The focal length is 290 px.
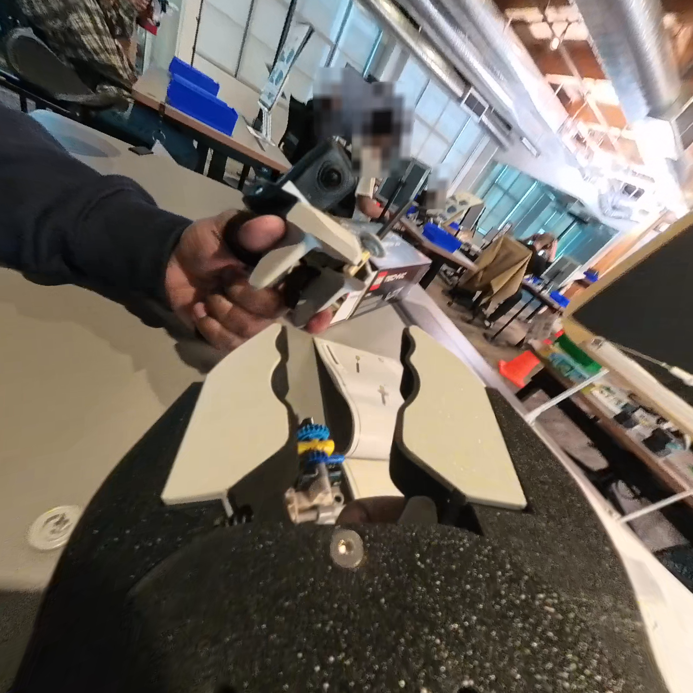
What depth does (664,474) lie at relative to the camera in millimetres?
1082

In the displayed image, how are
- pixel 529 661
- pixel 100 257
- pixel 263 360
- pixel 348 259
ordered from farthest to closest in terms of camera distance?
pixel 100 257, pixel 348 259, pixel 263 360, pixel 529 661

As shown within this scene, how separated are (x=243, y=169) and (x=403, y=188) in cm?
158.8

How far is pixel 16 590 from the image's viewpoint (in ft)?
0.395

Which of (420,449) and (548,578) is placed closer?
(548,578)

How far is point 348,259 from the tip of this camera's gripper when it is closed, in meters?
0.037

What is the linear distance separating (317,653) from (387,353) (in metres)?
0.389

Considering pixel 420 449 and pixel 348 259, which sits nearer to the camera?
pixel 420 449

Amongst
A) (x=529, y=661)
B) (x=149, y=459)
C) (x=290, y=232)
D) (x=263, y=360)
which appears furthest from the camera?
(x=290, y=232)

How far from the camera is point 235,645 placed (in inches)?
1.56

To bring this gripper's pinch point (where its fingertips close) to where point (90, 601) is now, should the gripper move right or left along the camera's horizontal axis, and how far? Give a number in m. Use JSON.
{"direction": "left", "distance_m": 0.040}

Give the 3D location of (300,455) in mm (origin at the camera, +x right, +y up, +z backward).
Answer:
(-27, -65, -174)

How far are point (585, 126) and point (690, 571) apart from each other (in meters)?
6.327

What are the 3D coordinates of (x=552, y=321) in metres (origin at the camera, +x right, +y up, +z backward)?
(2.604, 0.313, -3.676)

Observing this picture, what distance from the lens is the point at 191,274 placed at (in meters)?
0.228

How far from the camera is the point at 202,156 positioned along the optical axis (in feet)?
5.245

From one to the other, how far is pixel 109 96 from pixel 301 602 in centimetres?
57.8

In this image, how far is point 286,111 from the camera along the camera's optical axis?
15.561 feet

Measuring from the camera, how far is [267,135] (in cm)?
194.9

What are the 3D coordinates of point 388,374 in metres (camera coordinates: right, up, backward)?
(0.050, -0.033, -0.346)

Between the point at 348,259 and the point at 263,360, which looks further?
the point at 348,259

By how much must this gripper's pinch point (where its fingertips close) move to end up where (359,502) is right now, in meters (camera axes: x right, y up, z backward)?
(0.009, -0.119, -0.061)

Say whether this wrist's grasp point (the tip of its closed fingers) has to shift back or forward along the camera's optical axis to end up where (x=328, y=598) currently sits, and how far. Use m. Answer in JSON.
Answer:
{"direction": "back", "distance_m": 0.100}

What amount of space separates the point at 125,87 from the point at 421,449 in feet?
6.180

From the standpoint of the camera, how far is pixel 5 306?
20.3 centimetres

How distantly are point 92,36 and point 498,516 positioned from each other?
1.974 m

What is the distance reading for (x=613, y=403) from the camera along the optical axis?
4.620 ft
